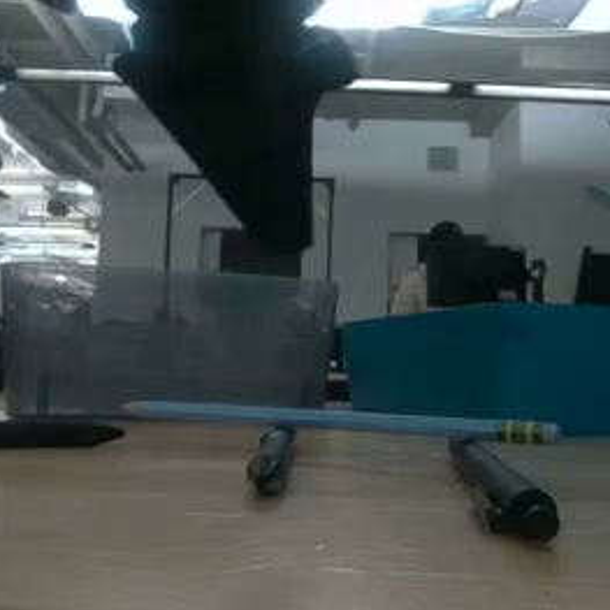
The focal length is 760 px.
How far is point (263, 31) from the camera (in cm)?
23.6
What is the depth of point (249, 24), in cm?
23.1
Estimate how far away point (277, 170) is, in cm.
25.1
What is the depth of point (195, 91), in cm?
25.2
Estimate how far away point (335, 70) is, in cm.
29.8
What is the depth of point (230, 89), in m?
0.251
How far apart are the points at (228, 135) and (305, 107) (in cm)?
4.7
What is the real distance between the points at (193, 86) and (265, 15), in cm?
3.8
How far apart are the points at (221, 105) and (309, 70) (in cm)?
4.9
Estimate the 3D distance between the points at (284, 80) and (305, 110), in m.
0.014
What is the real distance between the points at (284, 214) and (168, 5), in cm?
7.4
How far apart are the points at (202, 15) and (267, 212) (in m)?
0.065
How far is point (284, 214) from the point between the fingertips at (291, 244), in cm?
1.8
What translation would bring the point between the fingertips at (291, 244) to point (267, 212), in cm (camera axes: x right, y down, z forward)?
-0.7, -1.0, -1.5
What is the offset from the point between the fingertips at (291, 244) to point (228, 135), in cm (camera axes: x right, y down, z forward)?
-2.0, -3.5, -1.9
